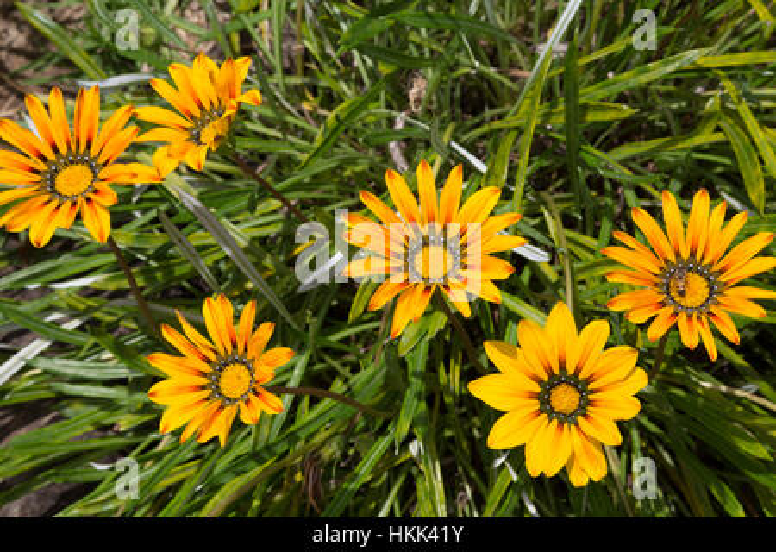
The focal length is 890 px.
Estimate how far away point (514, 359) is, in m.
0.38
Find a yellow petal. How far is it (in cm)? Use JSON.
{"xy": [504, 390], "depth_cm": 37.4}
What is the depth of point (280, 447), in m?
0.48
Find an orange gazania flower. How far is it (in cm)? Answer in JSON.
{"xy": [561, 395], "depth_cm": 37.3}
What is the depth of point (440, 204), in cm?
37.4
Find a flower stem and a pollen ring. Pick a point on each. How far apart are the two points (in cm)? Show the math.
Flower stem: at (326, 395), depth ≈ 41.4 cm
Pollen ring: at (564, 397), depth ≈ 37.4 cm
Gap in the image plane ≈ 10.3 cm
Depth gap = 41.4 - 37.4 = 4.0 cm
Distance = sqrt(gap in the image plane^2 + depth gap^2) = sqrt(10.3^2 + 4.0^2) = 11.0 cm
